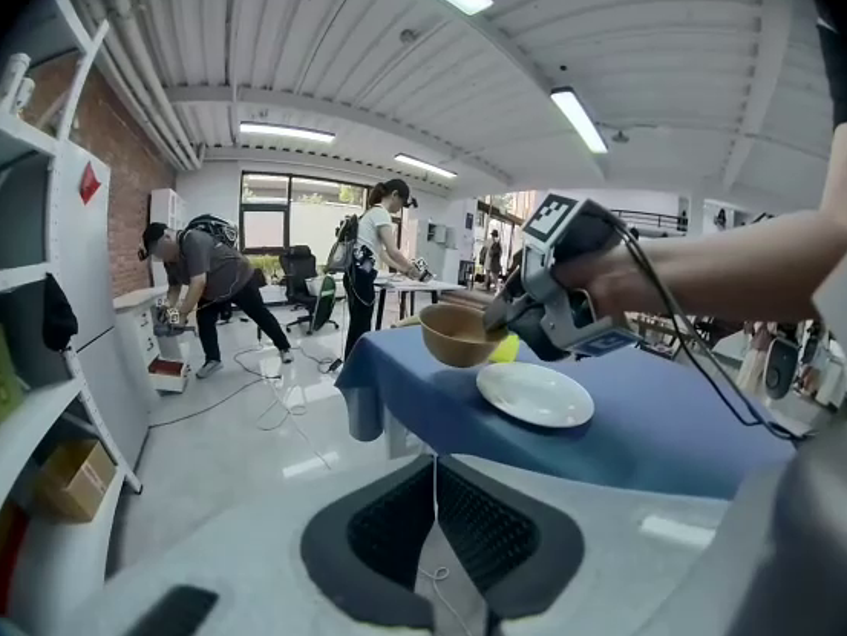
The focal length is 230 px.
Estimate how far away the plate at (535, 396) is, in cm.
28.0
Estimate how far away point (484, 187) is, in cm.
441.9
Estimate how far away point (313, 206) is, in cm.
388.7
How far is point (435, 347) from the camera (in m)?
0.279
